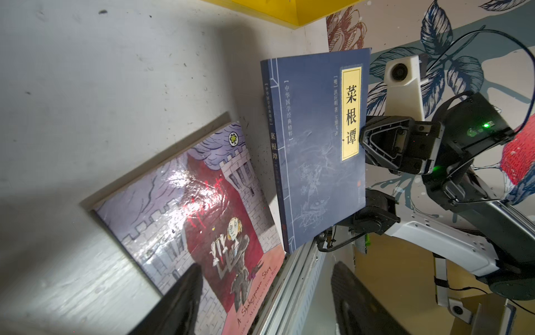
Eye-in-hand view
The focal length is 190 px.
Input: From the camera's perspective, is 'to the right of the counter navy book at pixel [315, 86]' a wrong description of where the whole Hamlet book at pixel [190, 214] is?
Output: yes
Input: Measuring horizontal pixel position from the image's left edge, is the whole Hamlet book at pixel [190, 214] farther from that edge than the counter navy book at pixel [315, 86]?
Output: no
